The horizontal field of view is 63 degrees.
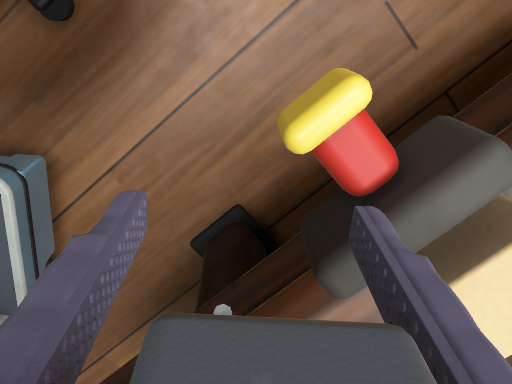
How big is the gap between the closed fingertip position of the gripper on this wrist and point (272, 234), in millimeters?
979

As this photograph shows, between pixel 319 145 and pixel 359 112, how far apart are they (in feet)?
0.086

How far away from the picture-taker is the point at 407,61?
3.231 feet

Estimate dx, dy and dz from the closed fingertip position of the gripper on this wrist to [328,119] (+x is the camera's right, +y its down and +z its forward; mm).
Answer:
(36, -44, 29)

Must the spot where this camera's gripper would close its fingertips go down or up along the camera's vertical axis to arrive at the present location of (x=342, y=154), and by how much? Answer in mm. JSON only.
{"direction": "up", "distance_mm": 30}

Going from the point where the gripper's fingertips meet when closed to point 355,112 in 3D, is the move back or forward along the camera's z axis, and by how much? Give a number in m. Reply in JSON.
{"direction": "forward", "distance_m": 0.030}

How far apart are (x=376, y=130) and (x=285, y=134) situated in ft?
0.173

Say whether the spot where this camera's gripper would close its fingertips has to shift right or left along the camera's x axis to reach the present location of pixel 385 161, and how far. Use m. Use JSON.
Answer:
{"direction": "right", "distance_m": 0.071}

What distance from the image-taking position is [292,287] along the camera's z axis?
0.365m

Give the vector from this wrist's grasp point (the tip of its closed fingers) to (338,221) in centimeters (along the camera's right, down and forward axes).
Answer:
(5.1, 0.7, 7.9)

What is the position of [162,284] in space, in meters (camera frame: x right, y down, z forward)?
(-0.264, 0.261, 1.188)

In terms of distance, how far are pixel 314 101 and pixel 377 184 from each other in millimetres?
61

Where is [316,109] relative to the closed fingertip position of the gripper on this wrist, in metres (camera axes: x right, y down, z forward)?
(0.031, -0.049, 0.030)

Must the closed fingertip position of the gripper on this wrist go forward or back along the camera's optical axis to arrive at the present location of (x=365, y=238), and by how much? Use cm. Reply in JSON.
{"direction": "back", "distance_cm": 1.8}

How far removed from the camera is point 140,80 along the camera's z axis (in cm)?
98.0

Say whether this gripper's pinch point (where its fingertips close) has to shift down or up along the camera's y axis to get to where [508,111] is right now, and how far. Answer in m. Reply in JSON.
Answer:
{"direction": "up", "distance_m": 0.078}

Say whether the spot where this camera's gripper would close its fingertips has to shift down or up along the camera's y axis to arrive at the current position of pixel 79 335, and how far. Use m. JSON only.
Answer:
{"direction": "down", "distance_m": 0.023}

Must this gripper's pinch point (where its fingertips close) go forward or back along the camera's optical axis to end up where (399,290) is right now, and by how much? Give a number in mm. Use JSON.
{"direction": "back", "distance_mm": 51}

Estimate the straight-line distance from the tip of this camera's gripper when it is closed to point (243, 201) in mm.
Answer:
935

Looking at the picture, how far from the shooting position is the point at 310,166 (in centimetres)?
107.3
